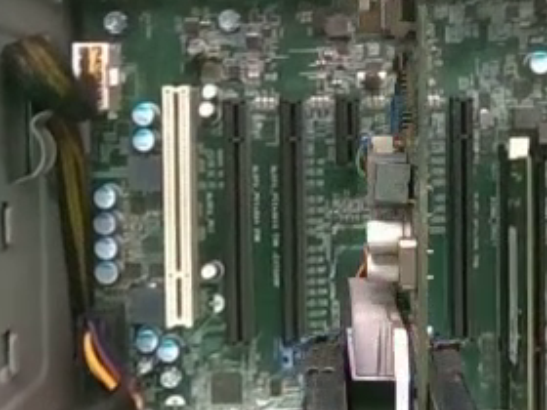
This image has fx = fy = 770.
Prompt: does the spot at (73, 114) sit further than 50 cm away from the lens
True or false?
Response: false

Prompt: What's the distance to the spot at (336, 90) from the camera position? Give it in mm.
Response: 281

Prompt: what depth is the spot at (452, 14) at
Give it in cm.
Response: 27.5

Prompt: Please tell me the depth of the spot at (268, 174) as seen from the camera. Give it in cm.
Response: 28.4

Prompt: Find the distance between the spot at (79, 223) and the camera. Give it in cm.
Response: 28.1

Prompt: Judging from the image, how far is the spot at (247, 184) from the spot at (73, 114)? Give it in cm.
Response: 7.6

